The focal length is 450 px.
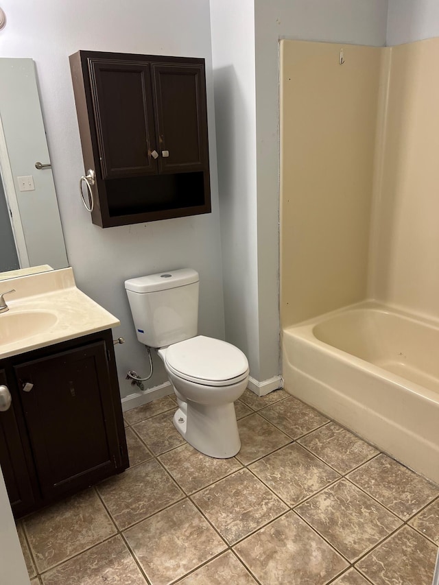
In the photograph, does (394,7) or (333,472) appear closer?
(333,472)

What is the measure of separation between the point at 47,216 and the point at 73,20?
33.9 inches

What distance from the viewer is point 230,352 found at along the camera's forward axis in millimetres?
2170

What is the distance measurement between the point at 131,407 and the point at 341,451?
1181 millimetres

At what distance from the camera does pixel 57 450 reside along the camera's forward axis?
1761mm

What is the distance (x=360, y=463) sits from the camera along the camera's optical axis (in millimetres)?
2055

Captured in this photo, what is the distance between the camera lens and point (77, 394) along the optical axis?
1749 millimetres

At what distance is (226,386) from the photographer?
1.97 m

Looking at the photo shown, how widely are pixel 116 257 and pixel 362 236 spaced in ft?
4.88

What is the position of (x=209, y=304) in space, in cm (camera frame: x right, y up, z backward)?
(-6, -8, -274)

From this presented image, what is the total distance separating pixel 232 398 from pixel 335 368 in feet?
1.98

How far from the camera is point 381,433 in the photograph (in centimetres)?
211

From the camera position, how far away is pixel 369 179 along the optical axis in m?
2.66

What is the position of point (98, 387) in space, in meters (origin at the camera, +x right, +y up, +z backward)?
(-0.49, -0.38, -1.79)

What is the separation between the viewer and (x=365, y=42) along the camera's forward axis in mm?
2404

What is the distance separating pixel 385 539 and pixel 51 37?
2436mm

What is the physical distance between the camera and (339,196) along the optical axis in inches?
101

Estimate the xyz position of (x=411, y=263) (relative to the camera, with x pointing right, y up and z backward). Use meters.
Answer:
(1.13, 0.17, -2.62)

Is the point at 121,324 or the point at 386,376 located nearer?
the point at 386,376

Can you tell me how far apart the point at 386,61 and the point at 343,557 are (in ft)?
8.01

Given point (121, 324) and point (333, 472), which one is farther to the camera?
point (121, 324)
